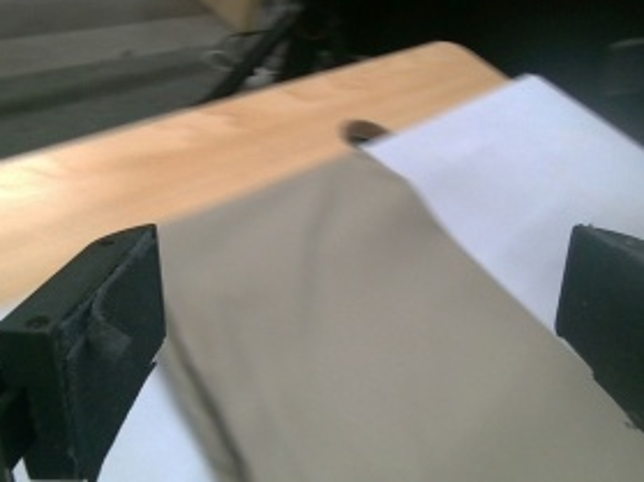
Taking depth into account, what's the distance between the spot at pixel (310, 254) and the spot at pixel (587, 155) in cm? Digits only. -> 31.1
How do the spot at pixel (310, 254) and the spot at pixel (587, 155) compare, which is closer to the camera? -> spot at pixel (310, 254)
If I'm looking through this camera, how far away is the spot at pixel (88, 231) in cm? Digits only. -> 26.2
Which would the camera see as farther away: the spot at pixel (102, 84) or the spot at pixel (167, 42)? -> spot at pixel (167, 42)
